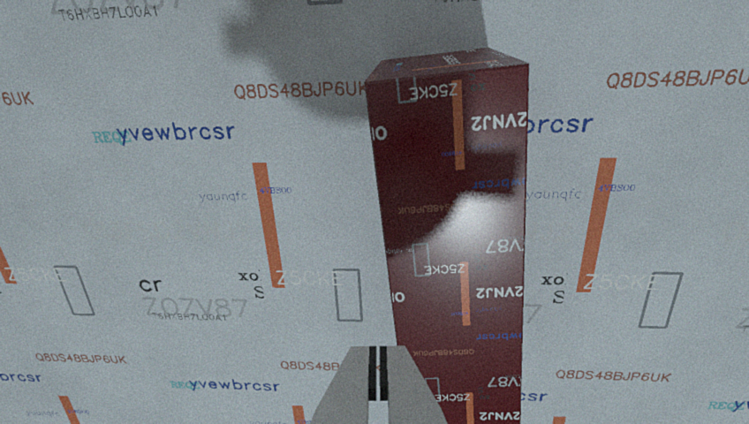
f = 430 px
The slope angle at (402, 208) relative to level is 0°.
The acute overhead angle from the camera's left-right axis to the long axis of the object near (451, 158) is 83°.
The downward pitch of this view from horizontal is 65°.
